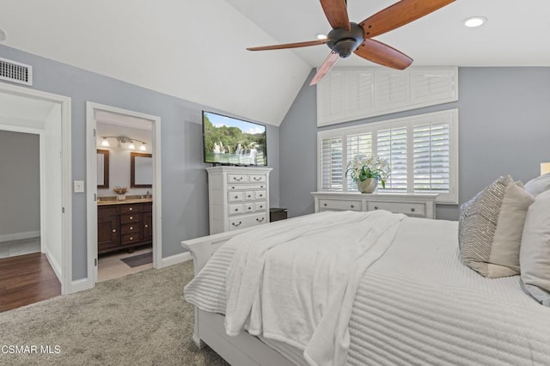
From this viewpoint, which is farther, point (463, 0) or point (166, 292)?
point (166, 292)

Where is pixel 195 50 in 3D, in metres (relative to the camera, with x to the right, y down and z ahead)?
(-1.01, -1.68, 3.14)

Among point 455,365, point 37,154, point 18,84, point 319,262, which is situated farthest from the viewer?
point 37,154

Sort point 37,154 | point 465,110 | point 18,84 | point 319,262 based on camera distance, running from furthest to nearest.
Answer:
point 37,154
point 465,110
point 18,84
point 319,262

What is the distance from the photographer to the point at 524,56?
2625 millimetres

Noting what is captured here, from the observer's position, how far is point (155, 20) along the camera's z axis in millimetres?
2643

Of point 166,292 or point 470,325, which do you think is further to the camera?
point 166,292

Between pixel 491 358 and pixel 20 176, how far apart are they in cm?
756

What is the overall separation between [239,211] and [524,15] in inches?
139

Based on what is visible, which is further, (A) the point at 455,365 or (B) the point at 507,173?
(B) the point at 507,173

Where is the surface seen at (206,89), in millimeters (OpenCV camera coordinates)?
(-1020, -1392, 3705)

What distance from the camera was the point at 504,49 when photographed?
2.55 meters

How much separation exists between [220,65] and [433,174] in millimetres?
3363

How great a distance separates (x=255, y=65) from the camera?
387 cm

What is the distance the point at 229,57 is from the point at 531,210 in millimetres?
3542

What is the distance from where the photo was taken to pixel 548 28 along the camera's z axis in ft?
6.73

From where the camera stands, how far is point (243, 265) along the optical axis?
4.04 feet

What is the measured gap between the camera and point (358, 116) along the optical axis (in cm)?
411

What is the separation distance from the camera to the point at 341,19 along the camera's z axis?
1.69 meters

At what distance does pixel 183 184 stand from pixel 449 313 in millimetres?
3434

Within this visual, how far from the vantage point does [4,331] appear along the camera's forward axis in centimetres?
189

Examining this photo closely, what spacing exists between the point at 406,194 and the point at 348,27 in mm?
2310

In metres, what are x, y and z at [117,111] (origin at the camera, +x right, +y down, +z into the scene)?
(-1.86, -0.85, 2.94)
